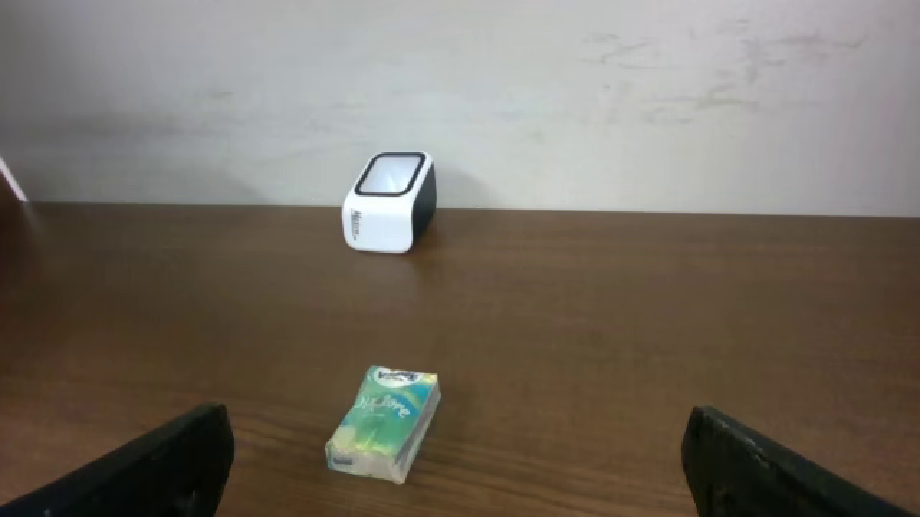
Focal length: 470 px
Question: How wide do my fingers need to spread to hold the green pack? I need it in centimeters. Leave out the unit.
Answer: 5

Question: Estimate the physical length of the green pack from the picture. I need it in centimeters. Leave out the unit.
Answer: 7

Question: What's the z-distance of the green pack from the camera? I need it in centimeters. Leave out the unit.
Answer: 28

